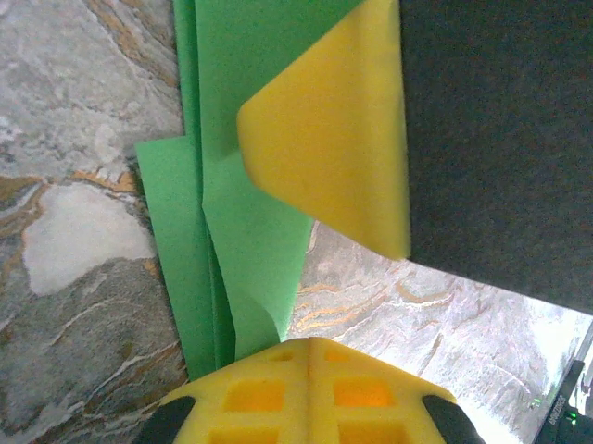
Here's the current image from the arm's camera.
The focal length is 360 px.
I'd like the distance from the camera to the spot at (510, 322).
1: 1.04 metres
2: 0.24 metres
3: 0.50 metres
2
I'd like the distance from the camera to the spot at (153, 206).
1: 0.07 metres
2: 0.13 metres
1
I'd like the distance from the camera to the spot at (427, 41).
1: 0.04 metres
2: 0.08 metres
1
I'd like the distance from the camera to the spot at (232, 182).
1: 0.14 metres
2: 0.08 metres
2
I'd like the distance from the camera to the spot at (351, 196).
1: 0.05 metres
2: 0.08 metres
3: 0.04 metres
4: 0.03 metres
1
